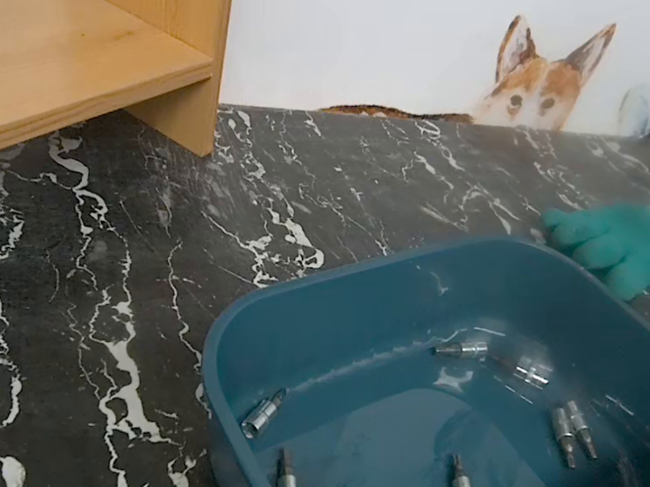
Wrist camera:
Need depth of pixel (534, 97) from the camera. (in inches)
About 27.9 in
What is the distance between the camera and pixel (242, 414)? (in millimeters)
About 280 mm
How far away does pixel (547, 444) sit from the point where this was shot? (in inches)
About 12.7 in
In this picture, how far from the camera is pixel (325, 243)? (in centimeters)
About 42.2 cm
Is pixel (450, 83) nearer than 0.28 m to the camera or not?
No
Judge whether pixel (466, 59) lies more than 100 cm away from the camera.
No
